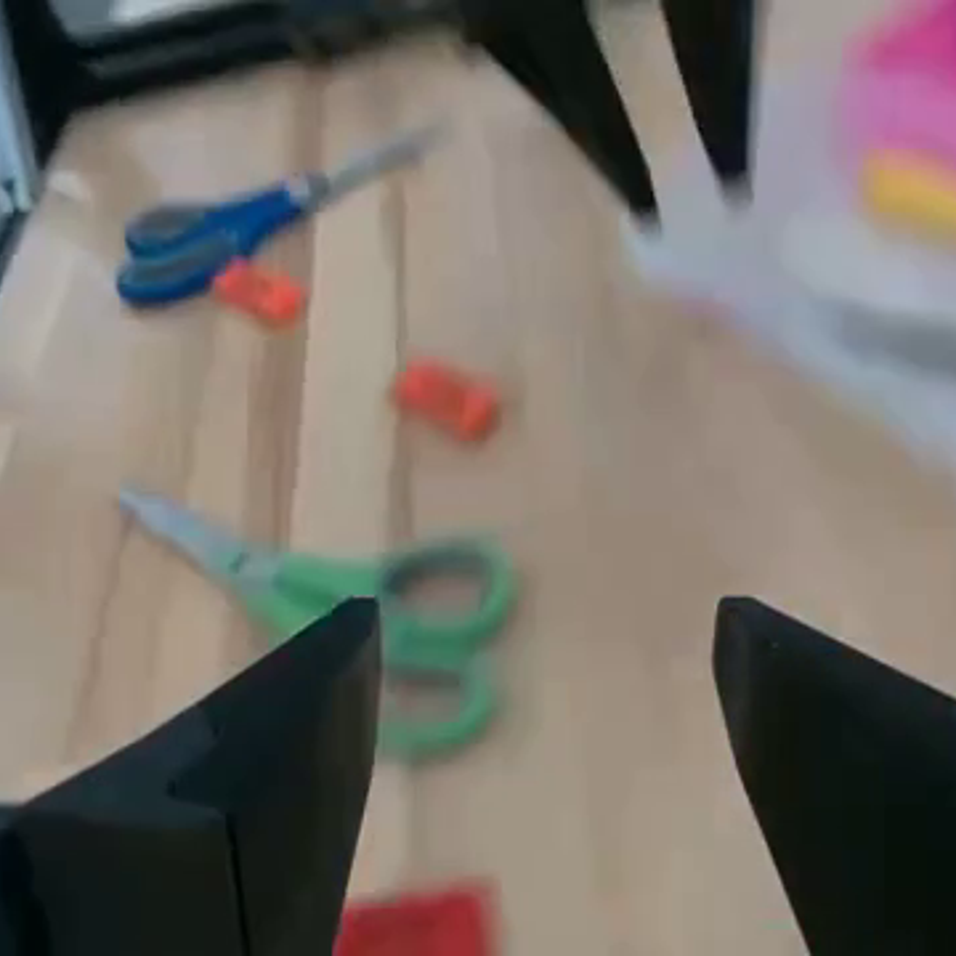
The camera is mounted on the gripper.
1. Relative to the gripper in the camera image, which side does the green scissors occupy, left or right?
Left.
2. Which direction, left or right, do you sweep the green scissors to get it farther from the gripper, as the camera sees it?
Left.
